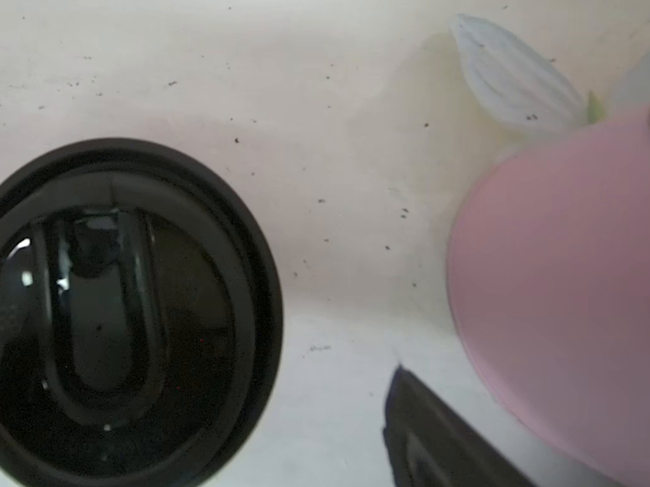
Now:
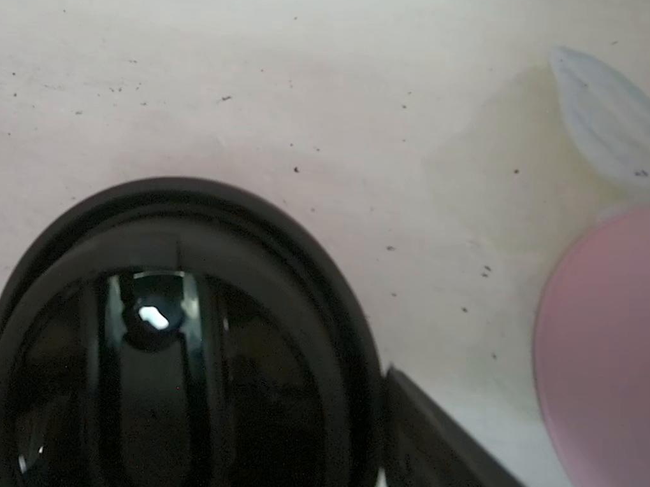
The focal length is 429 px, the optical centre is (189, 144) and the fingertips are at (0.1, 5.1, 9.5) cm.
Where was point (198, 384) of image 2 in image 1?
[134, 299]
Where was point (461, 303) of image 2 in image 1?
[384, 242]
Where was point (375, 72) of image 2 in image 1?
[301, 49]
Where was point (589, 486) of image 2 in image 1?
[498, 386]
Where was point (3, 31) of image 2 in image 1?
out of view
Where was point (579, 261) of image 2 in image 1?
[479, 195]
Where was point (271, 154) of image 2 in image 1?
[214, 129]
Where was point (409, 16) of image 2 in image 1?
out of view
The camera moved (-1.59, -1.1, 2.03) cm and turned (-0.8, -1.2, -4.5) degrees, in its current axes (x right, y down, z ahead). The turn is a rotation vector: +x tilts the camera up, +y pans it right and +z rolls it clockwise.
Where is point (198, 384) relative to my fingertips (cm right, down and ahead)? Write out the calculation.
Same point in image 1: (134, 299)
Lens distortion: small
Without the rotation = (134, 299) rotated by (0.8, 1.2, 4.5) degrees = (132, 287)
Shift in y = 287 - 384 = -97 px
Pixels from centre = 287 - 144 = 143 px
Depth = (focal length × move down - pixels from centre × move ahead) / shift = (429 × (-1.1) - 143 × 2.03) / (-97) = (-471.9 - 290.29) / (-97) = -762.19 / (-97) = 7.9 cm
Right of the camera ≈ 0.2 cm
Down from the camera ≈ 4.1 cm
Offset = (right, down, depth) - fingertips = (0.2, 4.1, 7.9) - (0.1, 5.1, 9.5) = (0.1, -1.0, -1.6) cm
Would closing now pinch that exact spot? maybe
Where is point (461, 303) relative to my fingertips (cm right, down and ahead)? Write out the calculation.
Same point in image 1: (384, 242)
Lens distortion: small
Without the rotation = (384, 242) rotated by (0.8, 1.2, 4.5) degrees = (386, 252)
Shift in x = 386 - 461 = -75 px
Pixels from centre = 386 - 189 = 197 px
Depth = (focal length × move right - pixels from centre × move ahead) / shift = (429 × (-1.59) - 197 × 2.03) / (-75) = (-682.11 - 399.91) / (-75) = -1082.02 / (-75) = 14.4 cm
Right of the camera ≈ 9.2 cm
Down from the camera ≈ 5.0 cm
Offset = (right, down, depth) - fingertips = (9.2, 5.0, 14.4) - (0.1, 5.1, 9.5) = (9.1, -0.1, 4.9) cm
Would closing now pinch that exact spot? no
